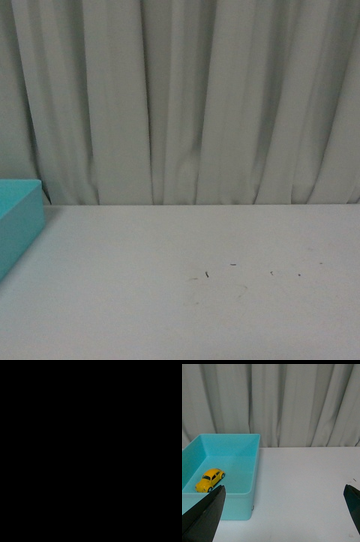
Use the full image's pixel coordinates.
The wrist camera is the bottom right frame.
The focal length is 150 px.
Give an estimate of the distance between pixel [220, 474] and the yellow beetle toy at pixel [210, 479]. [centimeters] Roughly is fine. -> 5 centimetres.
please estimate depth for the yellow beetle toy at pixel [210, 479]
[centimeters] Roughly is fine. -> 42 centimetres.
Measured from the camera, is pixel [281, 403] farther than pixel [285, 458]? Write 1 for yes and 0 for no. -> 0
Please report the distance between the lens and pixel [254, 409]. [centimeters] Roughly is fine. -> 54 centimetres.
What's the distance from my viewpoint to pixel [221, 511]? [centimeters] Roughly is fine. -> 9 centimetres.
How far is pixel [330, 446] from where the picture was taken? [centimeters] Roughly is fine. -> 65 centimetres.
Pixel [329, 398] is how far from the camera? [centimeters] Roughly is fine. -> 55 centimetres.
